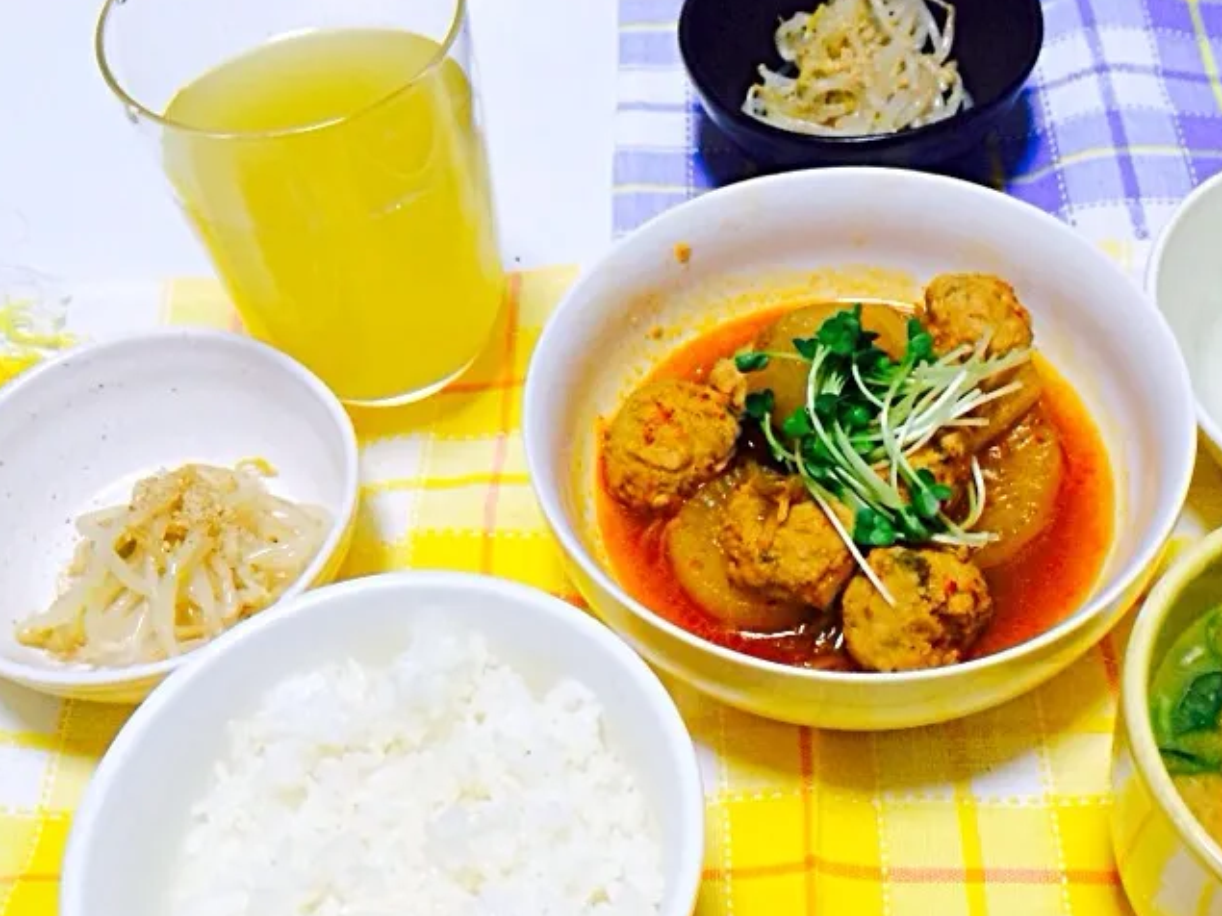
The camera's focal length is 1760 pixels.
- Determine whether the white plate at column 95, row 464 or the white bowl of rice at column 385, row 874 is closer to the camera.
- The white bowl of rice is closer.
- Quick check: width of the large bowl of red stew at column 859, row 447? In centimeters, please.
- Something like 15.1cm.
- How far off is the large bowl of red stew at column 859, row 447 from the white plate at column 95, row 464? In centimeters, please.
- That's roughly 18.4cm.
